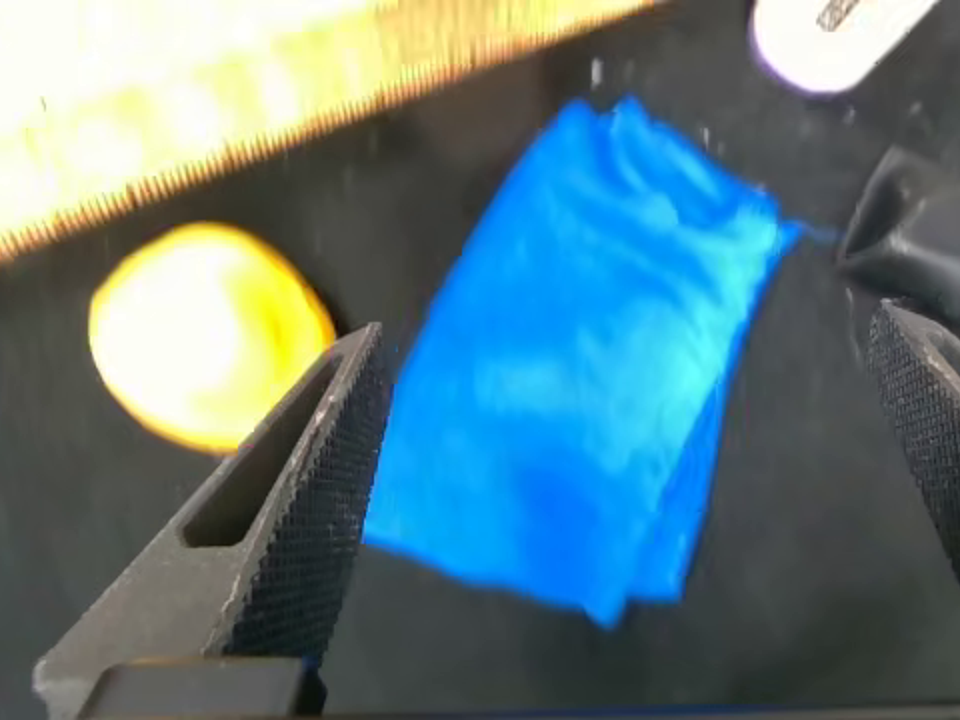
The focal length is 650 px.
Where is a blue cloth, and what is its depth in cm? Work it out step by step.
Pixel: (553, 443)
Opposite edges: (507, 586), (656, 124)
Size in pixels = sqrt((656 - 507)**2 + (586 - 124)**2) = 485 px
Real size ~ 18.6 cm
Depth = focal length * real size / size in pixels = 650 * 18.6 / 485 = 24.9 cm
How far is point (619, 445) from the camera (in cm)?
24.0
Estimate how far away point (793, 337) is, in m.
0.285
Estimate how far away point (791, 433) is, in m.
0.278
